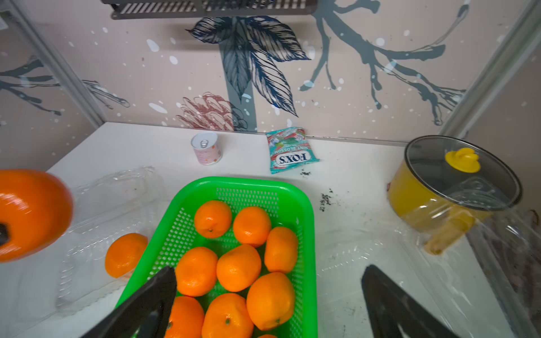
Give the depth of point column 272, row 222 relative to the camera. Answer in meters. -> about 0.420 m
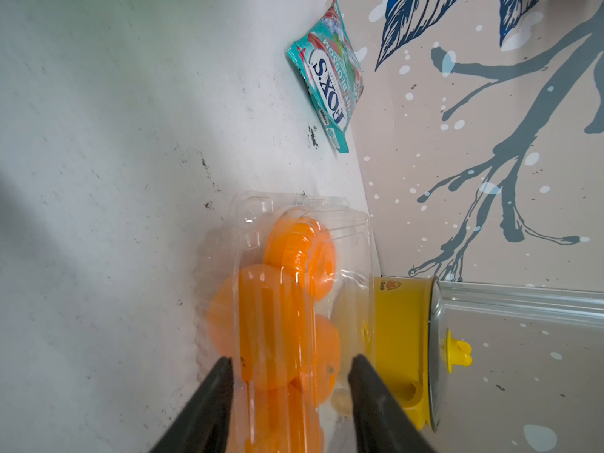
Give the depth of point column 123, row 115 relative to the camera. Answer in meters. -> about 0.138 m
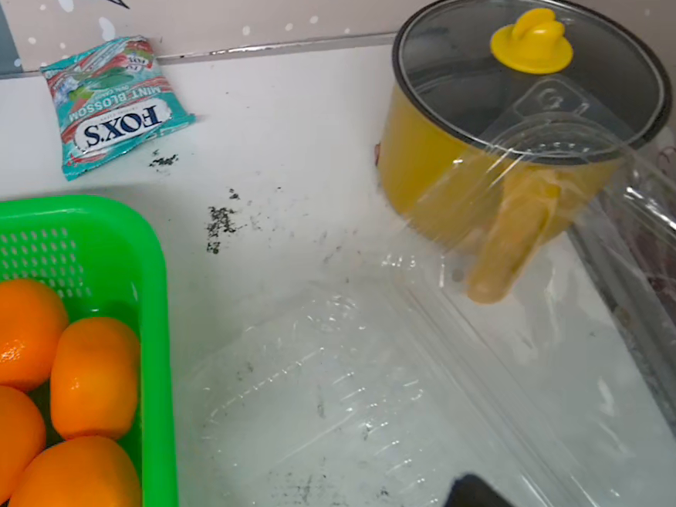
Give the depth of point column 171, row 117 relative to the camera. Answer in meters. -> about 0.478 m
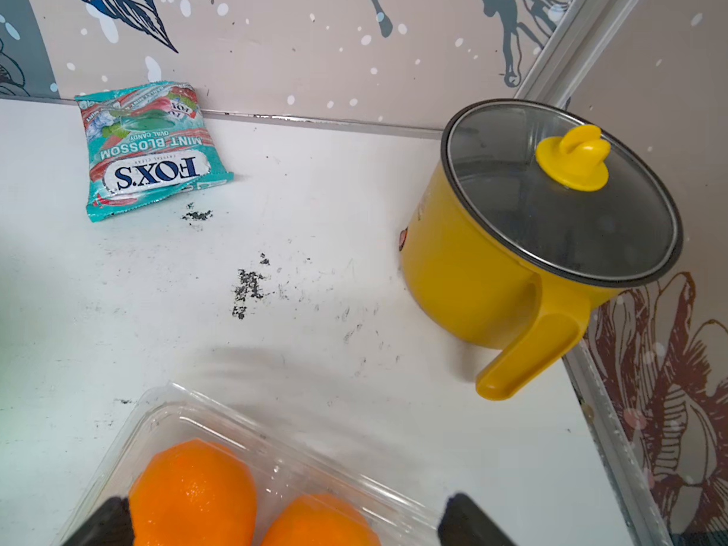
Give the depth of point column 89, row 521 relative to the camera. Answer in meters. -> about 0.072 m
